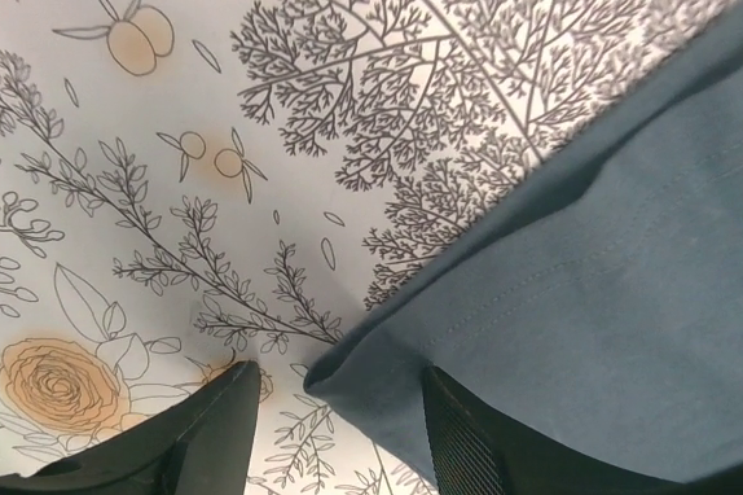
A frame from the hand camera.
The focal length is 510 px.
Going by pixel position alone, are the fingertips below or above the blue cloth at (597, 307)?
below
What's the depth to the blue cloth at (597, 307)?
133 mm
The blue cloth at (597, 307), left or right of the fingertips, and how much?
right by 69 mm
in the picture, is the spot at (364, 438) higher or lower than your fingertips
lower
